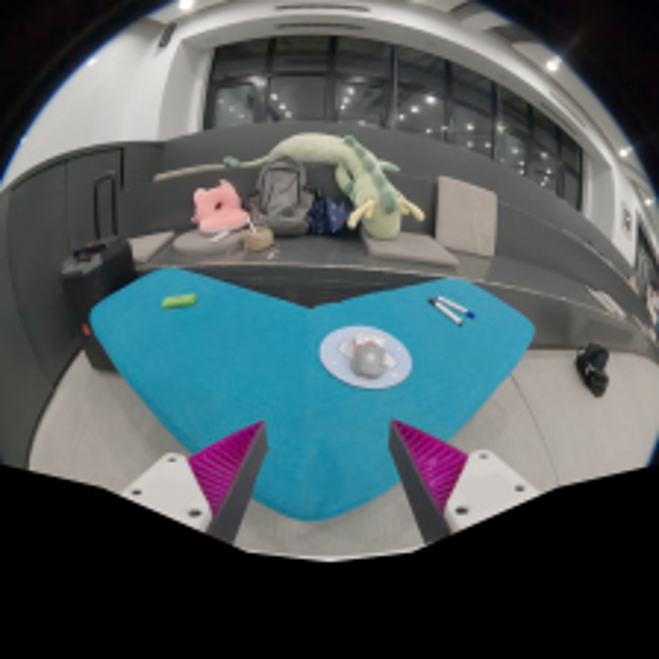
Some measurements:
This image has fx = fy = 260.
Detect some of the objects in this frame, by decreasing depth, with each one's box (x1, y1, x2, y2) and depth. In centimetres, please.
beige cushion: [435, 177, 497, 256], 134.3 cm
dark blue bag: [309, 197, 353, 235], 128.5 cm
pink plush toy: [191, 179, 250, 232], 126.2 cm
beige cushion: [362, 229, 459, 268], 122.7 cm
gray backpack: [250, 156, 315, 235], 121.2 cm
green dragon plush toy: [224, 132, 424, 238], 115.7 cm
gray round object: [174, 229, 244, 253], 110.9 cm
beige cushion: [129, 232, 174, 262], 106.9 cm
gray round object: [318, 327, 412, 388], 51.8 cm
gray round object: [350, 344, 388, 380], 50.1 cm

